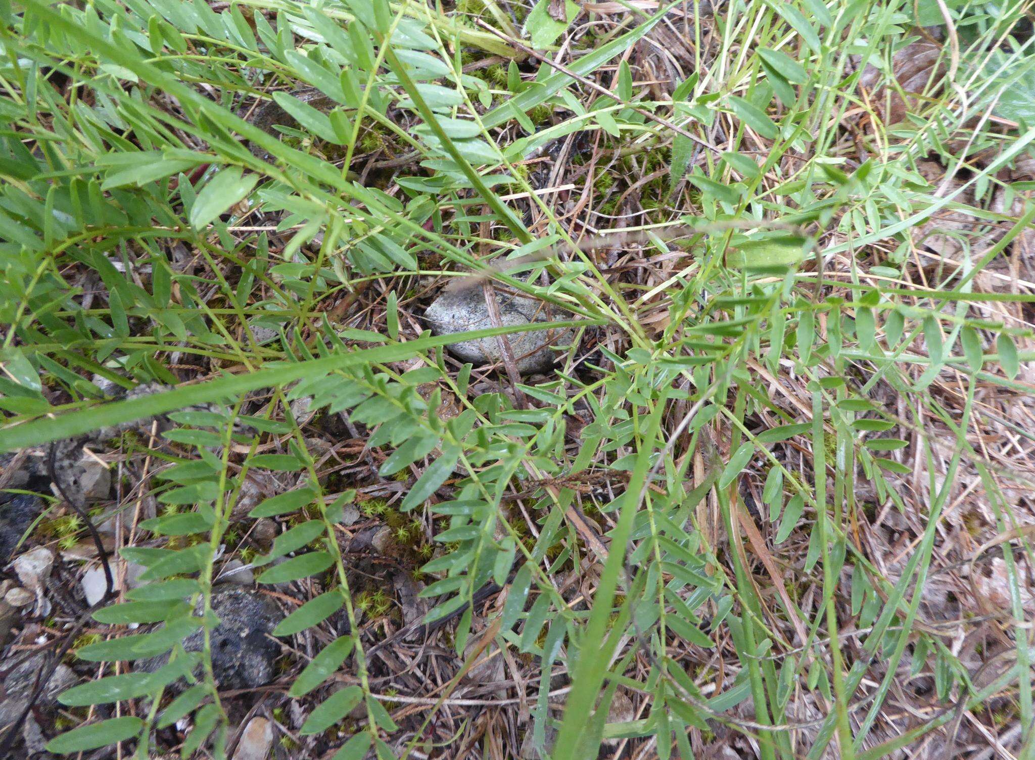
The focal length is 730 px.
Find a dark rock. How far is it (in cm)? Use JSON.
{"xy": [237, 639], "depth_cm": 28.6}
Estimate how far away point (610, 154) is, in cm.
34.3
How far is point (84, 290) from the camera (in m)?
0.315
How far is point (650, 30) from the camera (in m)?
0.348
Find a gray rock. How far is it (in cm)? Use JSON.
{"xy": [510, 314], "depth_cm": 33.6}
